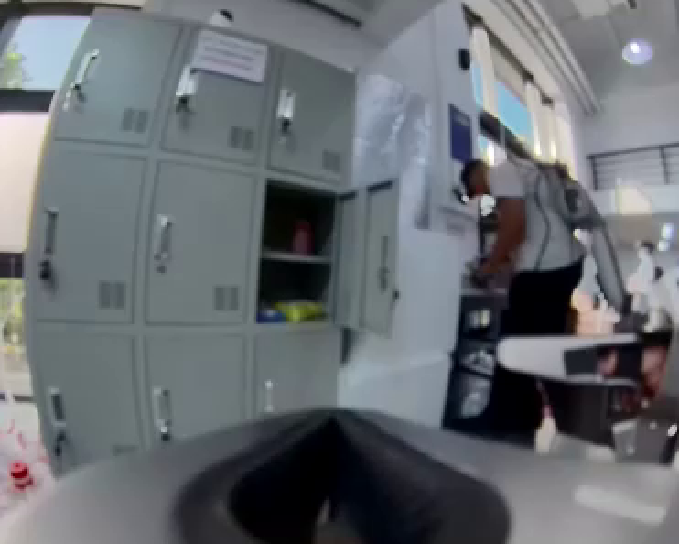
Prompt: In this photo, does the spot at (352, 275) lie less than 500 millimeters from the point the shot was taken from?
Response: nope

Prompt: Distance of the spot at (420, 328) from camera < 600 millimeters?
Response: nope

Prompt: From where the camera is, is the spot at (304, 213) the more distant one compared to the spot at (526, 52)?
Response: nope

Prompt: Relative to the camera, is the spot at (500, 184) farther off than the spot at (429, 244)?
Response: yep

Prompt: I'd like the distance from the camera to the spot at (531, 242).
Response: 1220 millimeters

Prompt: I need the actual distance from the spot at (420, 328) to the spot at (429, 244), not the on-screen one.
Response: 328 millimeters

Prompt: distance from the spot at (304, 213) to the spot at (352, 275)?
Response: 349 millimeters

Prompt: Now find how far the spot at (500, 184) is from the spot at (531, 242).
Response: 341 millimeters

